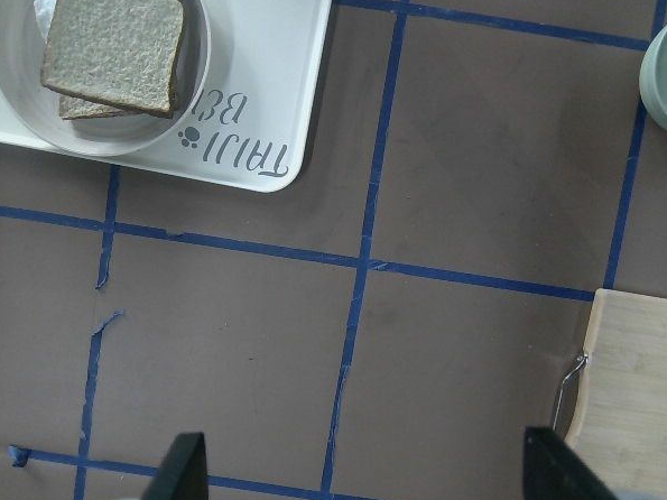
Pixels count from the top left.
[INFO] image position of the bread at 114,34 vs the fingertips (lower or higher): higher
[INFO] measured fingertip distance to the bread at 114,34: 0.412 metres
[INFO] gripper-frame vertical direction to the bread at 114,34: up
